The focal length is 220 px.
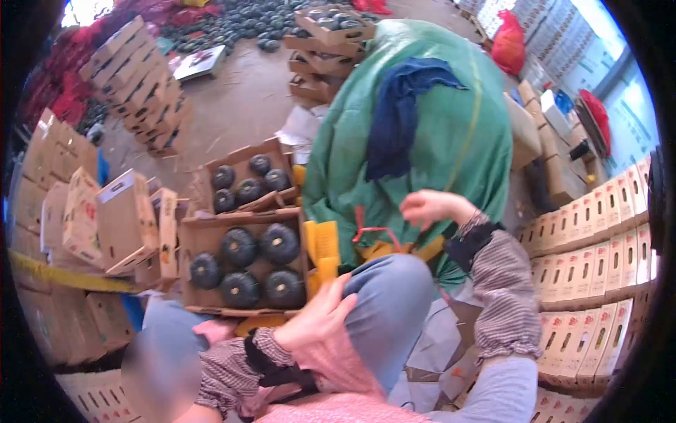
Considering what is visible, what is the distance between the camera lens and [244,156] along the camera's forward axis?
2.376ft

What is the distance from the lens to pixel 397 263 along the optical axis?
1.242ft

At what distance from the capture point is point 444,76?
1.540 feet

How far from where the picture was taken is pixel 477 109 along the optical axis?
451 mm

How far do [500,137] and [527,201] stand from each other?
2.577 ft

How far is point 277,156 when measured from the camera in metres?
0.74

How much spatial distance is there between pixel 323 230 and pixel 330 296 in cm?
30.1

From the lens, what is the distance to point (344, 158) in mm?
624

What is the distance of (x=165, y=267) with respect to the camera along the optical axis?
19.69 inches

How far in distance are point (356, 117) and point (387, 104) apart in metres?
0.10

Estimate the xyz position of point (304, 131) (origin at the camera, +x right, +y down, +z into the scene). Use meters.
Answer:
(-0.136, -0.297, 0.893)

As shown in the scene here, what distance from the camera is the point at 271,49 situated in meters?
1.12

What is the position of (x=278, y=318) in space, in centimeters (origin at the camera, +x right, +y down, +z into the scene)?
(-11.7, 23.8, 38.0)

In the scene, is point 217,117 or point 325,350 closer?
point 325,350

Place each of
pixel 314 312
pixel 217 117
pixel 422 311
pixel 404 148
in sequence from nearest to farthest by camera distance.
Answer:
pixel 314 312
pixel 422 311
pixel 404 148
pixel 217 117

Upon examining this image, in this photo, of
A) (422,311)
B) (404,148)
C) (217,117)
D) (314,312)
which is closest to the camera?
(314,312)

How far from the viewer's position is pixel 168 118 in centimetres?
76.8

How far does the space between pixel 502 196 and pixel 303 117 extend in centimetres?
81.9

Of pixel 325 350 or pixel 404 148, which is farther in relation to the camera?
pixel 404 148

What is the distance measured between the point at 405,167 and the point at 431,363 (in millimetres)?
784

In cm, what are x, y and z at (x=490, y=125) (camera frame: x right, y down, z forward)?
(41.6, -20.3, 44.8)

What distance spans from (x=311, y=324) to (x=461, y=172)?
531 mm
